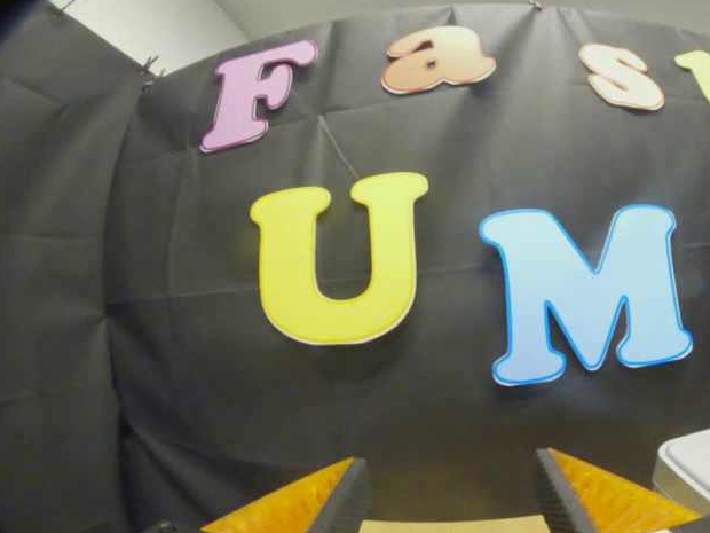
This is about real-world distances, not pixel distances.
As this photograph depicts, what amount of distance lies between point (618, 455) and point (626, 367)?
0.209 m

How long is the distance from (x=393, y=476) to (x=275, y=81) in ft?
3.252

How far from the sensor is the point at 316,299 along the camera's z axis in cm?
65.0

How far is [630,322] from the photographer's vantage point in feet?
1.641

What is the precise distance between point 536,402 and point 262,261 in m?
0.579

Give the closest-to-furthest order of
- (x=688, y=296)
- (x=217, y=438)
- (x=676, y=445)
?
(x=676, y=445)
(x=688, y=296)
(x=217, y=438)

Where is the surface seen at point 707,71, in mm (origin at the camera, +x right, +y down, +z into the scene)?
(750, -571, 427)

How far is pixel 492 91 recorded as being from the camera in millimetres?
624

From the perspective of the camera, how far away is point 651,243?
50.7 cm

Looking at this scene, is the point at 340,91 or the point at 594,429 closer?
the point at 594,429

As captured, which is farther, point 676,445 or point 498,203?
point 498,203

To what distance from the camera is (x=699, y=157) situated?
1.587ft

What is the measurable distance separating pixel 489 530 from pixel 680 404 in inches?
19.21

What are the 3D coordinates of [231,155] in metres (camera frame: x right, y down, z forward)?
(-0.285, -0.279, 0.756)

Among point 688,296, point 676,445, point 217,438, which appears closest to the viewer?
point 676,445

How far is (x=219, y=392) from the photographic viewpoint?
693 mm

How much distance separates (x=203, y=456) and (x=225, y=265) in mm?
493

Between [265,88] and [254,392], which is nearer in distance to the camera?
[254,392]

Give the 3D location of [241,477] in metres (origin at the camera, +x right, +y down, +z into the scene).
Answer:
(-0.288, 0.509, 0.666)

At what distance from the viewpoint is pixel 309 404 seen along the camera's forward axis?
2.098 feet

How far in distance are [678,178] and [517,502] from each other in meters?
0.820

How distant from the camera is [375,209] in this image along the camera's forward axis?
2.128 ft

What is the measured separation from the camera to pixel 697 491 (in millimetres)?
171
